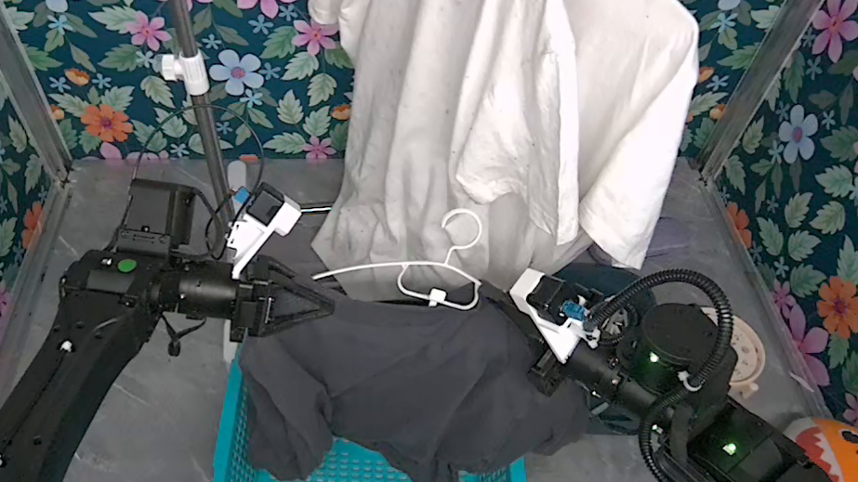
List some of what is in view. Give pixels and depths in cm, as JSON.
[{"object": "white steel clothes rack", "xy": [184, 73], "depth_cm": 77.8}]
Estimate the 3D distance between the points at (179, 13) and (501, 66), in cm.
34.1
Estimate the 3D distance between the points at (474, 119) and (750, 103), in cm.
68.1
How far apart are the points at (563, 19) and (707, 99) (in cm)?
72.5
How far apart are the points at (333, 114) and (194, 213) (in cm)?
54.9
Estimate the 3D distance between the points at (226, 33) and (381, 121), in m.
0.312
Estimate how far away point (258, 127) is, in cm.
119.5
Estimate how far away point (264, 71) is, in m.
1.117
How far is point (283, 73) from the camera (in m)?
1.124
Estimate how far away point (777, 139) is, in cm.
109.2
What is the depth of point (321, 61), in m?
1.104
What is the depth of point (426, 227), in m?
0.912
